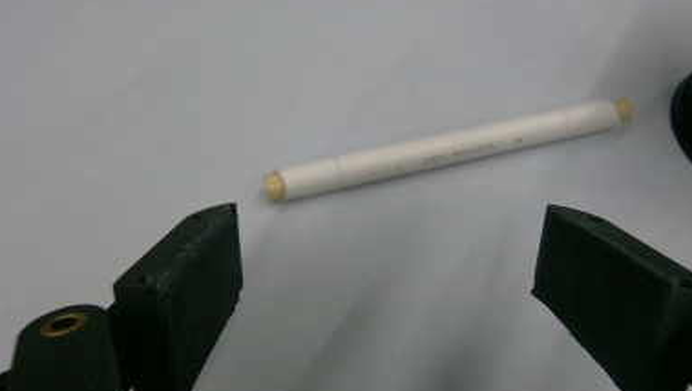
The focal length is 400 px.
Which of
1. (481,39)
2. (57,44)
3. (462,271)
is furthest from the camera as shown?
(57,44)

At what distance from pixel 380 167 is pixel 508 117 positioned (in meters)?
0.063

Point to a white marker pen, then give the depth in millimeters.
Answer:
[446, 148], 152 millimeters

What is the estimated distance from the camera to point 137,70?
20.8 centimetres

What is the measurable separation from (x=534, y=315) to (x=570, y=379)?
0.068ft

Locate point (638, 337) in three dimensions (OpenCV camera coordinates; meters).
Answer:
(0.049, 0.024, 0.065)

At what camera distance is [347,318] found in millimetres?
134

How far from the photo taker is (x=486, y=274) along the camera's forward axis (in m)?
0.137

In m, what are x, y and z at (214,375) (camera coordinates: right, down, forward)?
(-0.043, 0.059, 0.129)

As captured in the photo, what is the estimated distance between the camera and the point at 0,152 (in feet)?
0.620

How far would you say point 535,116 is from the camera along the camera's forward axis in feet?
0.510

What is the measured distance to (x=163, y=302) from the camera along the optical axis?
63 millimetres

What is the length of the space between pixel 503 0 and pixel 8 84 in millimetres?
266

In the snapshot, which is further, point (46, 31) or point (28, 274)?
point (46, 31)

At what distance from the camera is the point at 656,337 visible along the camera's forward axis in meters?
0.061

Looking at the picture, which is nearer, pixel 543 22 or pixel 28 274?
pixel 28 274

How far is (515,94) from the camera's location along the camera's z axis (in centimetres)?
17.6

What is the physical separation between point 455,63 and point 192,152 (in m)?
0.128
